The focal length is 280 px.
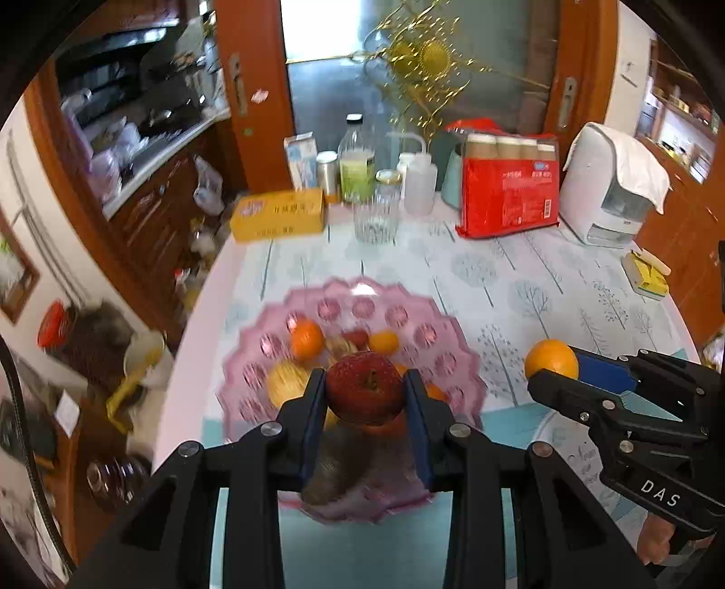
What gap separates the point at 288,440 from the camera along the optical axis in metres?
0.078

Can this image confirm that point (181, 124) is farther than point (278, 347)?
Yes

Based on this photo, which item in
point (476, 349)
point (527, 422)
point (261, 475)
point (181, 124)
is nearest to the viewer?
point (261, 475)

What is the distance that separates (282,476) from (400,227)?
0.517 meters

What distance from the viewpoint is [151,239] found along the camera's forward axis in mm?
1033

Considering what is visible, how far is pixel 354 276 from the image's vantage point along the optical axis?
452mm

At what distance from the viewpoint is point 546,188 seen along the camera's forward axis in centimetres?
46.1

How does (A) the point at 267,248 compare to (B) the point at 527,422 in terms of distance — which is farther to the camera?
(A) the point at 267,248

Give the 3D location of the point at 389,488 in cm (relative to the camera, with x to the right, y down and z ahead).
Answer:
(2.7, 17.1, 22.4)

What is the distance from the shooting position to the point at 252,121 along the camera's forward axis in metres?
0.482

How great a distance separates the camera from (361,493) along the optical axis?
0.220 m

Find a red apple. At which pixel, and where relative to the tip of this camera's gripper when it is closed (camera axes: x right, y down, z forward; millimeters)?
[365,388], offset (2, -3, -24)

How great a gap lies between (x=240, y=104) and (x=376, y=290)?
51.7 centimetres

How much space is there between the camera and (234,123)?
0.493m

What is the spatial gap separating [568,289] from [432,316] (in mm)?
335

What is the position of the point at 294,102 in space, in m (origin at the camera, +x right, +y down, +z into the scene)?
(-0.143, -0.440, 0.467)

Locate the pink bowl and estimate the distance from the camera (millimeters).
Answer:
(426, 335), 327 millimeters

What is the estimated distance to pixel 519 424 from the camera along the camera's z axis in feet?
0.962

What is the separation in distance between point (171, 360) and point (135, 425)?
0.405m
